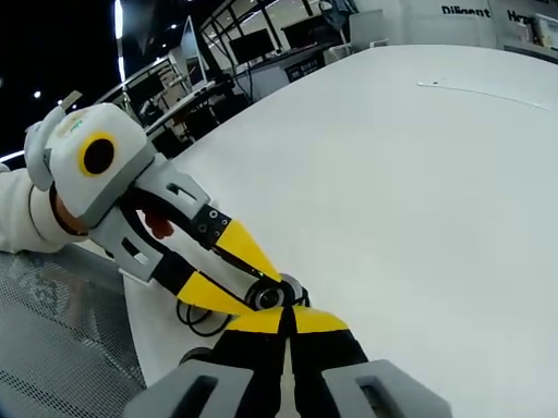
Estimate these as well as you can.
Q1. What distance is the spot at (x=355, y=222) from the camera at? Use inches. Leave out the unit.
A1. 7.0

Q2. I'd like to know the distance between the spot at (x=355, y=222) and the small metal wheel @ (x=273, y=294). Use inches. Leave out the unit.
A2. 3.4

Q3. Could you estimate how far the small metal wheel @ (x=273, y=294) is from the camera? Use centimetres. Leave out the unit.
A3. 13.7

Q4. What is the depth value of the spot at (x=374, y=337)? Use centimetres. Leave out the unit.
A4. 10.9

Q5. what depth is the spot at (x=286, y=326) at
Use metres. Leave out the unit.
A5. 0.095

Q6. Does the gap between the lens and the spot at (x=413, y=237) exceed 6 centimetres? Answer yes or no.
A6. yes

